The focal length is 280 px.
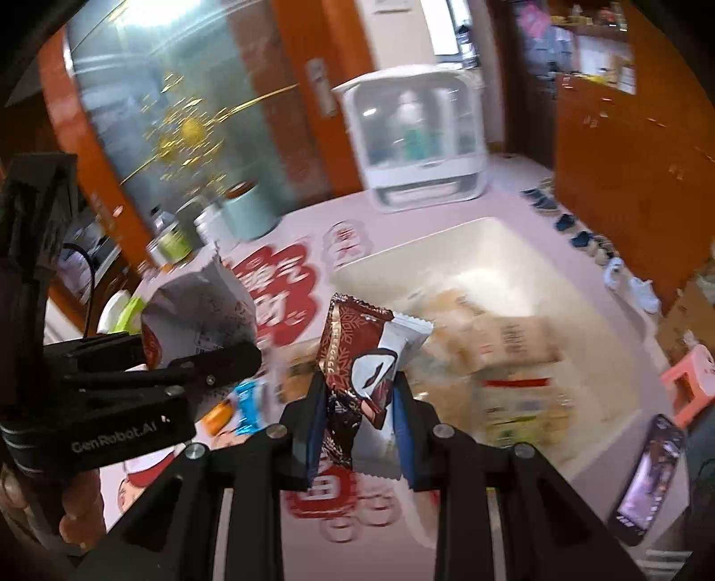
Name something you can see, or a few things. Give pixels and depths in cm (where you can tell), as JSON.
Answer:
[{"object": "white bin", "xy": [483, 277], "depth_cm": 38.6}, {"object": "phone", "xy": [644, 474]}, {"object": "pink stool", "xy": [688, 375]}]

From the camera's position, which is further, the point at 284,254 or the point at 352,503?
the point at 284,254

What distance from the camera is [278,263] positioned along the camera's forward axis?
0.55m

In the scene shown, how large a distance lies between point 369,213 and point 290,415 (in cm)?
56.8

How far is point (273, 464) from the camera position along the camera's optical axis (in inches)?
2.55

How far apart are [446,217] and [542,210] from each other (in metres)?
1.74

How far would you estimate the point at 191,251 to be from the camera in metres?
0.69

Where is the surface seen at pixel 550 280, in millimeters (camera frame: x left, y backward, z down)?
(-228, -265, -32)

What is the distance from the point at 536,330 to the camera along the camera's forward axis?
0.28 m

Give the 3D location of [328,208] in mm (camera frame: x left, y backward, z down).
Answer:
(76, -660, -252)

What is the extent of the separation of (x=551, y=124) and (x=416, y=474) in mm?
3113

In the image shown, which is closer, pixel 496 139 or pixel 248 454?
pixel 248 454

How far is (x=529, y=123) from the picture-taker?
6.653ft

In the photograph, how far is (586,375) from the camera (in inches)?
9.01

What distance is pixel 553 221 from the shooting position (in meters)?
1.53

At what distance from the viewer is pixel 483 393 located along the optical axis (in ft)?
0.78

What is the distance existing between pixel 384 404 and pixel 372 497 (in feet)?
0.66
